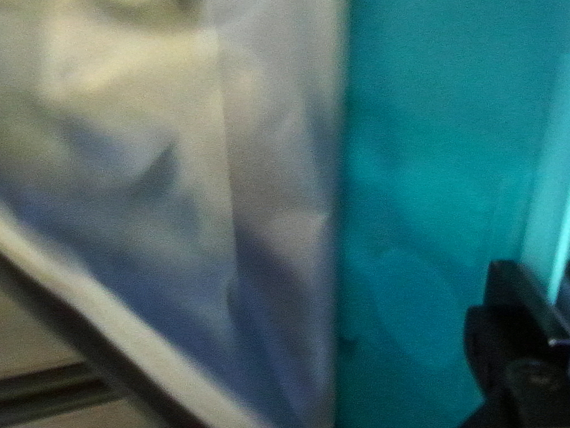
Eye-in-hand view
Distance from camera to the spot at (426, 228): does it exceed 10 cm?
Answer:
Yes
